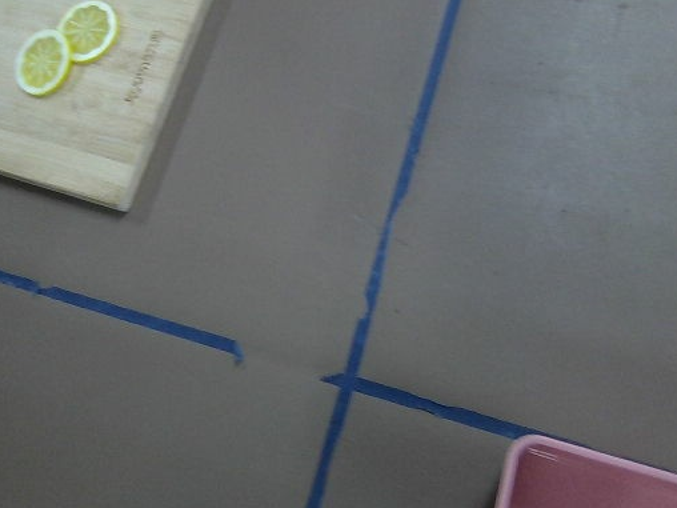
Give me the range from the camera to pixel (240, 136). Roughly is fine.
Roughly 50 centimetres.

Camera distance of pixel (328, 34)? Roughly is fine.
Roughly 51 centimetres.

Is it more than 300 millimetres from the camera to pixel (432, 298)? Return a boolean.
True

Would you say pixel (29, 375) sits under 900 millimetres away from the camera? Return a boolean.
True

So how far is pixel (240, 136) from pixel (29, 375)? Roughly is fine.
Roughly 25 centimetres.

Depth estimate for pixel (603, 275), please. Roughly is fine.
Roughly 42 centimetres.

